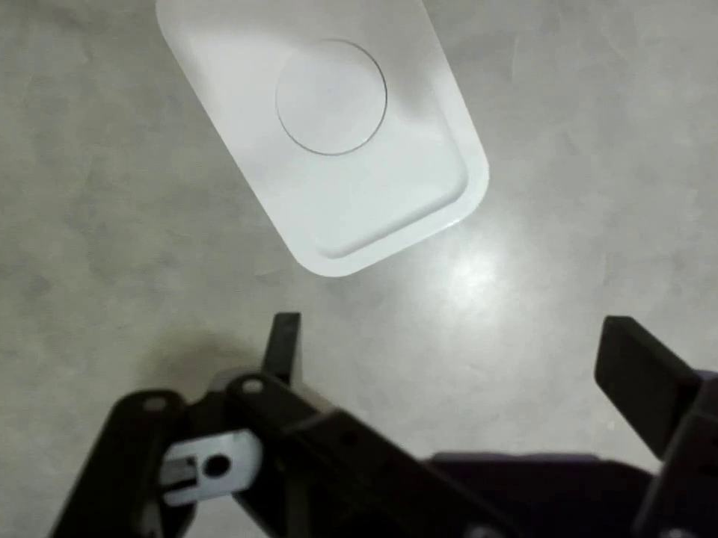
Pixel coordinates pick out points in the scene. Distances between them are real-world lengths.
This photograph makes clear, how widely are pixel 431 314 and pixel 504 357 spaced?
0.257ft

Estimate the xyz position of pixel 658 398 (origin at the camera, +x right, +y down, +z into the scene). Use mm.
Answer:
(71, 31, 131)

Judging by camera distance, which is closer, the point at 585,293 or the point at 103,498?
the point at 103,498

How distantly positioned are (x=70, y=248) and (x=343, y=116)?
24.5 cm

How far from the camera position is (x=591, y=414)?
50.5 centimetres

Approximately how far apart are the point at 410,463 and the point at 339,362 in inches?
15.73

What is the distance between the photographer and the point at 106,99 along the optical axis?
40.3 cm

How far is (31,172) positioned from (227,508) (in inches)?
13.94

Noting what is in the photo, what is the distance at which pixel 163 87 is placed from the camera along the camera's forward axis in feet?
1.314

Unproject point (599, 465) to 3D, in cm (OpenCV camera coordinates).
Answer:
(4.2, 3.4, 9.6)

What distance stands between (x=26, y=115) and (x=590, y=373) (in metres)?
0.505

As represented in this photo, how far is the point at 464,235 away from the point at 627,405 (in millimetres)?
305

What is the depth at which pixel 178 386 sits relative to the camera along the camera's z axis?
488mm

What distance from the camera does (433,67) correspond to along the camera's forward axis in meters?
0.395

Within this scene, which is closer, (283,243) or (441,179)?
(441,179)

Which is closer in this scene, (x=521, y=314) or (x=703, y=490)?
(x=703, y=490)

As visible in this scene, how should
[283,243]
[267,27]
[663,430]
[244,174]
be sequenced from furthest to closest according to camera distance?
[283,243], [244,174], [267,27], [663,430]

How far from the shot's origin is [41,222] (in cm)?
43.4

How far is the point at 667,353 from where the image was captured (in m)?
0.133

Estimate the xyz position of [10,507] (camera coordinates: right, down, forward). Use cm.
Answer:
(-34.0, 23.3, 53.1)

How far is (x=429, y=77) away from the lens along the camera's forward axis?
397 millimetres

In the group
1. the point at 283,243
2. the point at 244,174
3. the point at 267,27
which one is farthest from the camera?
the point at 283,243

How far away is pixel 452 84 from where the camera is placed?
39.7 centimetres
